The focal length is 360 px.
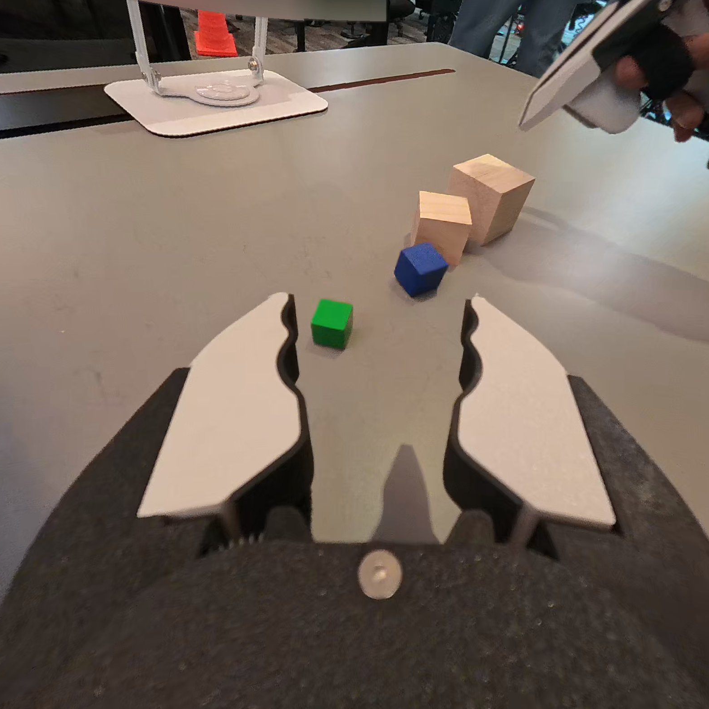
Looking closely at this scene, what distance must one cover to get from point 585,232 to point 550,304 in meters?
0.129

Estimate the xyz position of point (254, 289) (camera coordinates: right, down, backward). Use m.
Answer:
(-0.066, -0.046, -0.251)

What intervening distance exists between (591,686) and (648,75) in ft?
0.989

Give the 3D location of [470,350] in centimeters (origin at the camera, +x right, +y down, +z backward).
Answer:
(3.3, -0.2, -9.9)

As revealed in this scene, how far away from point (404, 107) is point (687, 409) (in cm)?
49.6

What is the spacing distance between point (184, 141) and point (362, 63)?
42.4 centimetres

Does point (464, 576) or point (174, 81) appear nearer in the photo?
point (464, 576)

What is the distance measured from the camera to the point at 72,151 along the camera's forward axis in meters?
0.339

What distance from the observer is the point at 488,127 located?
47.0 centimetres

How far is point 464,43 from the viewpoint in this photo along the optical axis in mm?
1235

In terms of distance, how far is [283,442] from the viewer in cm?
7.5

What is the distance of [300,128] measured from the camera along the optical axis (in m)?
0.414

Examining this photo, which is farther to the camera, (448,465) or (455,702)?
(448,465)

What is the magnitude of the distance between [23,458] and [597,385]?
0.304 m

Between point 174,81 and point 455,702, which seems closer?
point 455,702

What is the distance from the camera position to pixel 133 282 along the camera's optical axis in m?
0.247

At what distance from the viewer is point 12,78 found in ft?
1.394

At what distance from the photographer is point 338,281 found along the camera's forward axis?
0.857 feet

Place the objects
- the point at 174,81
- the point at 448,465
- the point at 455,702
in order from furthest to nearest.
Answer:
the point at 174,81
the point at 448,465
the point at 455,702

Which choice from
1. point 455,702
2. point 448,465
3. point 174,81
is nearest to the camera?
point 455,702

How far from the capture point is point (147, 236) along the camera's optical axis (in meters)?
0.276

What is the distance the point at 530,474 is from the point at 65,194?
37.9 centimetres

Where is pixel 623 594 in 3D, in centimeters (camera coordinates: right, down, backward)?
(3.9, 3.4, -5.2)
